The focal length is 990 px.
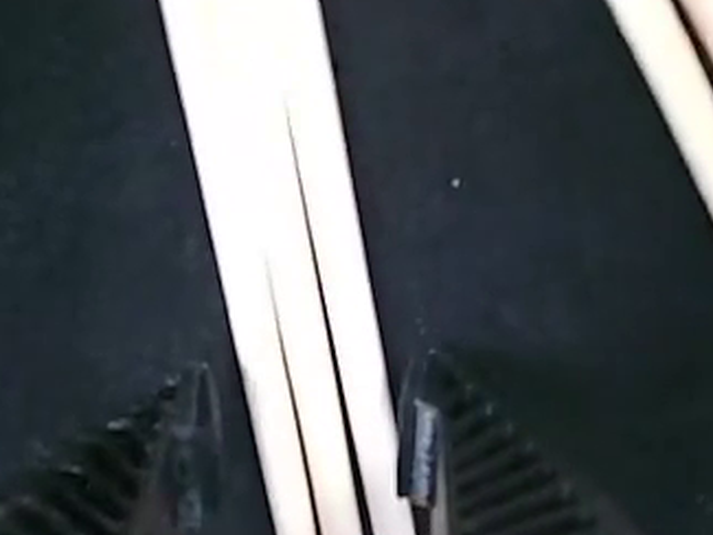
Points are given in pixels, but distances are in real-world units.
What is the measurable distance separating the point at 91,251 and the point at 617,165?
65 millimetres

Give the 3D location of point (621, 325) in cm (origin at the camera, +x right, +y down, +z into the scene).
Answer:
(3.4, 0.7, 13.1)

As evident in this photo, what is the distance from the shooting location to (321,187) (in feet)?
0.40

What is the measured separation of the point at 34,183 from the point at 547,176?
0.06 metres

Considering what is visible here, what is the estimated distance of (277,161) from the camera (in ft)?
0.39

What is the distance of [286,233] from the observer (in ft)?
0.40

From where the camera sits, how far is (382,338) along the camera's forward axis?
0.427 feet

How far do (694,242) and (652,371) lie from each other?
0.02 meters

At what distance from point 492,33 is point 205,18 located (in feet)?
0.11

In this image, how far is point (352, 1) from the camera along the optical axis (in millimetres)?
113

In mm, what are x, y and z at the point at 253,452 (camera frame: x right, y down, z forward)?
(-14, 25, 135)

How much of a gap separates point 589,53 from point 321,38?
0.03m

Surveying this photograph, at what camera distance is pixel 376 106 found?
0.12 m

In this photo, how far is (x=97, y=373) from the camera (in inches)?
5.07

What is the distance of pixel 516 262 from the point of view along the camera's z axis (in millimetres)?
127

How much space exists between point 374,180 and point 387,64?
0.046 ft

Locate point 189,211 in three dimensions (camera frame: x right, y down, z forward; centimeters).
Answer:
(-2.0, -0.7, 12.1)

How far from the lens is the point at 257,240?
0.12m
